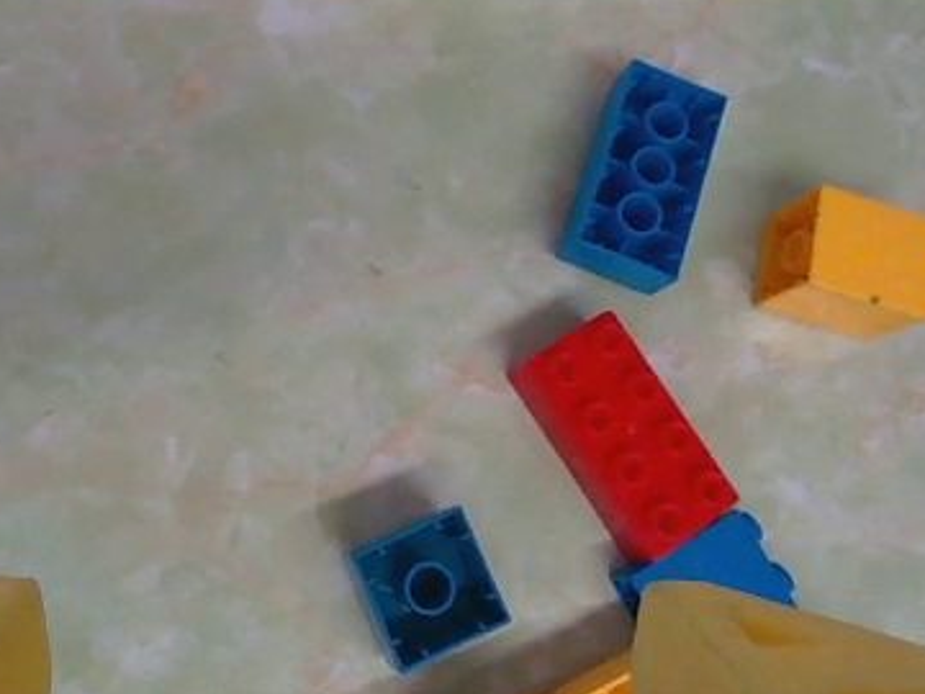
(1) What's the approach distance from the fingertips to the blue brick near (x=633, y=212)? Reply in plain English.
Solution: 0.203 m forward.
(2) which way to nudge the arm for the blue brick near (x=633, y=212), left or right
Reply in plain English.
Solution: That's right.
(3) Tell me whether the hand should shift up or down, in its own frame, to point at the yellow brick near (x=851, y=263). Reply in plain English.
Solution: The gripper should go down.
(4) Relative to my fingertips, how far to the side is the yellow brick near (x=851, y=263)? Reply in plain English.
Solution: Approximately 0.146 m right.
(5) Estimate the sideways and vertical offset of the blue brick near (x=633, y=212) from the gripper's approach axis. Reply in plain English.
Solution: Go 0.086 m right and 0.065 m down.
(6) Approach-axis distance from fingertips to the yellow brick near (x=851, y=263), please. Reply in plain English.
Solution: I'd say 0.186 m.
